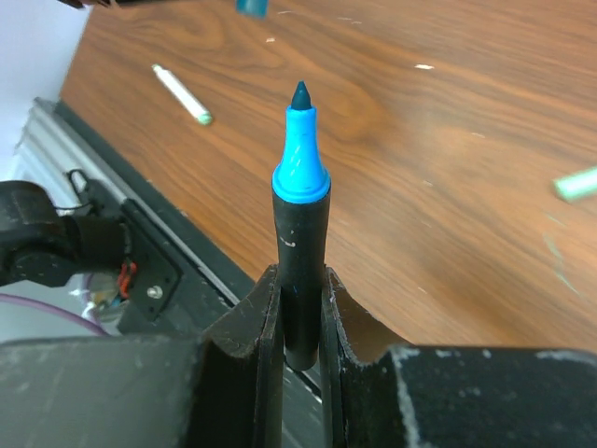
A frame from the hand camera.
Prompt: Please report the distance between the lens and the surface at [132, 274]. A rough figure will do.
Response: 41 cm, roughly.

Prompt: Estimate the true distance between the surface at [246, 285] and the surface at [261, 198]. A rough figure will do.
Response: 8 cm or so.

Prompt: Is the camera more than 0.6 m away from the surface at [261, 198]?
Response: No

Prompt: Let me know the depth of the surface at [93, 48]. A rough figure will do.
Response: Close to 48 cm.

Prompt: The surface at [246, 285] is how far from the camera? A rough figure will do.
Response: Around 35 cm.

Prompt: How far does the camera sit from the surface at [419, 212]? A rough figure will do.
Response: Its depth is about 27 cm.

